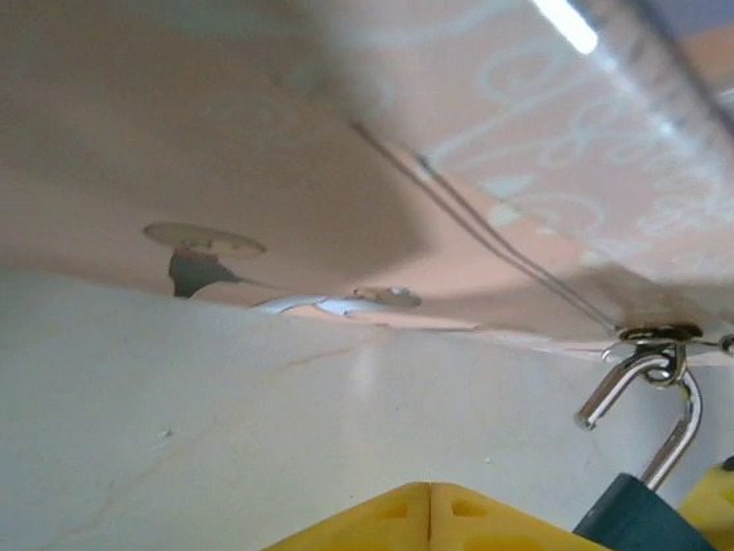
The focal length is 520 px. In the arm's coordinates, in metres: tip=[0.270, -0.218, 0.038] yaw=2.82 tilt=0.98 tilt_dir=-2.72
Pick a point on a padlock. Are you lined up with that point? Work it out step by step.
Padlock: pixel (630, 521)
Going straight down, the gripper lands at: (339, 491)
Error right in the picture ≈ 0.023 m
Error up in the picture ≈ -0.003 m
Picture right, in the arm's axes = (cos(yaw), sin(yaw)) = (cos(2.82), sin(2.82)) = (-0.949, 0.316)
Picture up, in the arm's axes = (-sin(yaw), cos(yaw)) = (-0.316, -0.949)
Move = error right · picture right + error up · picture up = 0.023 · (-0.949, 0.316) + (-0.003) · (-0.316, -0.949) = (-0.021, 0.010) m
New position = tip + move = (0.270, -0.218) + (-0.021, 0.010) = (0.249, -0.208) m
Length of the move = √((-0.021)² + 0.010²) = 0.023 m
Lined up (within 0.02 m)? 0.023 ≥ 0.02, so no
